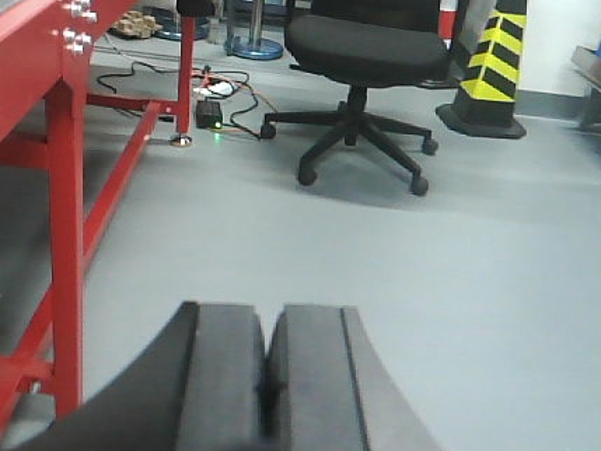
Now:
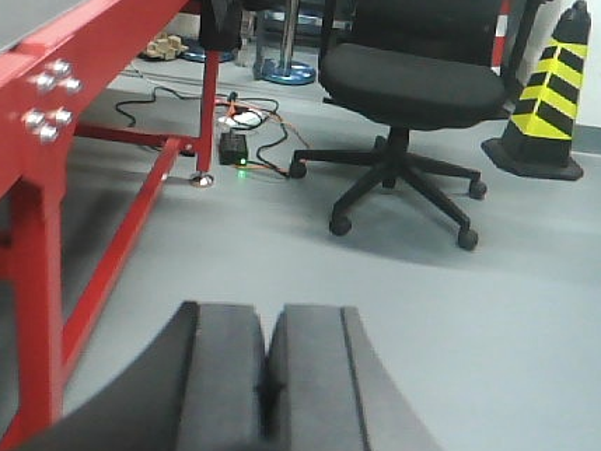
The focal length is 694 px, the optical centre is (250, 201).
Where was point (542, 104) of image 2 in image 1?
[487, 70]
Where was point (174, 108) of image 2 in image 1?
[152, 80]
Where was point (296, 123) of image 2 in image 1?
[265, 93]
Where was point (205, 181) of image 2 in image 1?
[184, 141]
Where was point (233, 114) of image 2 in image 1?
[207, 84]
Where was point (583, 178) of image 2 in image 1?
[526, 137]
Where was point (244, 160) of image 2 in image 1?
[219, 123]
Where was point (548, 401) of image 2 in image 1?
[481, 309]
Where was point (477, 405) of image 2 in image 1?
[421, 313]
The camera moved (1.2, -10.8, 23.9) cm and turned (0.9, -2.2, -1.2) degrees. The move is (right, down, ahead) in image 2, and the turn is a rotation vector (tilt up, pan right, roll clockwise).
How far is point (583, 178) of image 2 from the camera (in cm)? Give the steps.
Match in image 1: (526, 137)
Lens distortion: small
Without the rotation = (526, 137) rotated by (-0.9, 2.2, 1.2) degrees = (558, 153)
Disparity in x = 558 - 583 = -25 px
Pixels from centre = 558 - 250 = 308 px
Depth = (focal length * move right - pixels from centre * move ahead) / disparity = (694 * 1.2 - 308 * 23.9) / (-25) = (832.8 - 7361.2) / (-25) = -6528.4 / (-25) = 261.1 cm
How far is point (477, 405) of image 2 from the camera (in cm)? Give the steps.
Match in image 1: (421, 313)
Lens distortion: small
Without the rotation = (421, 313) rotated by (-0.9, 2.2, 1.2) degrees = (448, 329)
Disparity in y = 329 - 405 = -76 px
Pixels from centre = 329 - 201 = 128 px
Depth = (focal length * move down - pixels from centre * move ahead) / disparity = (694 * (-10.8) - 128 * 23.9) / (-76) = (-7495.2 - 3059.2) / (-76) = -10554.4 / (-76) = 138.9 cm
